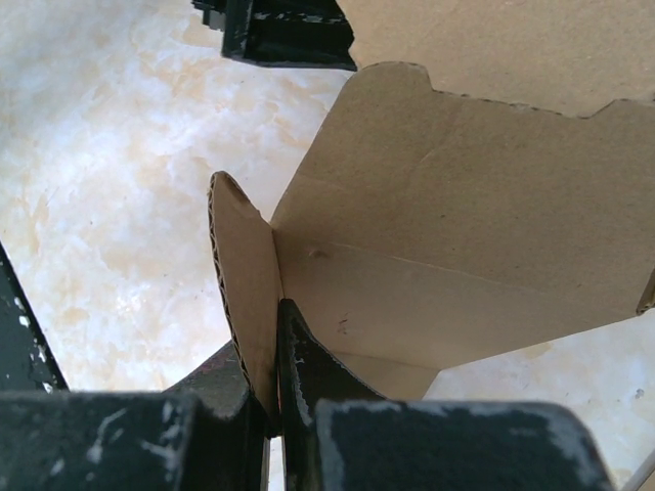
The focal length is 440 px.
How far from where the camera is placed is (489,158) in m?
0.114

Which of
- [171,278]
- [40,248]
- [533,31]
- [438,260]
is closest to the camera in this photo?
[533,31]

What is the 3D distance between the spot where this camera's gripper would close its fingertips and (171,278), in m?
0.197

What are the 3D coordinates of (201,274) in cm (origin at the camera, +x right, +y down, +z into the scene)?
(-9.3, 2.1, 31.6)

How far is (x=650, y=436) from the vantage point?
0.836 feet

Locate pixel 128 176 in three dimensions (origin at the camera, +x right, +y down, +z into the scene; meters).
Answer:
(-0.162, -0.056, 0.346)

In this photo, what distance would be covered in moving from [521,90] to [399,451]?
0.097 m

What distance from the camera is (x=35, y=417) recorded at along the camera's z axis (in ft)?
0.101

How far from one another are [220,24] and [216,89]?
160mm

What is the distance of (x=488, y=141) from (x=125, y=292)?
0.291m

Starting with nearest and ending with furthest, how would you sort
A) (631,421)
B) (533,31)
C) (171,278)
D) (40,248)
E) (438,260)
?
(533,31)
(438,260)
(631,421)
(171,278)
(40,248)

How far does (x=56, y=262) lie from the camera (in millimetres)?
337

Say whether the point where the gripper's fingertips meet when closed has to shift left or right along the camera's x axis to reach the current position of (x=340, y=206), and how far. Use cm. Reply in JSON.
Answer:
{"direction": "right", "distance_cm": 2.1}

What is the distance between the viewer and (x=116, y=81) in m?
0.372

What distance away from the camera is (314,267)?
0.148 m

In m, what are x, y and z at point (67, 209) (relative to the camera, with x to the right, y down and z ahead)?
(-0.216, -0.030, 0.348)

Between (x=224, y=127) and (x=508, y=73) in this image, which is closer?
(x=508, y=73)

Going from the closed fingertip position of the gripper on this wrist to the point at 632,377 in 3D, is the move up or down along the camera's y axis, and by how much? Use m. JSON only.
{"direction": "down", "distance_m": 0.054}

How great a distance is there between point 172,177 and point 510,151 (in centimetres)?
28.4

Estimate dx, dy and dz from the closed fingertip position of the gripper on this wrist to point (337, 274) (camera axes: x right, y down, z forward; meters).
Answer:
(0.020, -0.012, 0.002)

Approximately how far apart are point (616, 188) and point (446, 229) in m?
0.041

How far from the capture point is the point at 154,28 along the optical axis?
1.244ft

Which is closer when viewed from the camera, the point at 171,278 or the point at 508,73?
the point at 508,73

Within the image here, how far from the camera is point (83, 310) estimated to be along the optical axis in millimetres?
323

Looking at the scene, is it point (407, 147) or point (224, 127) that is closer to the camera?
point (407, 147)

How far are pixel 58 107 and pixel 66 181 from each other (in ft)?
0.246

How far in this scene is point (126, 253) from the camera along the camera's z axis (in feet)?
1.081
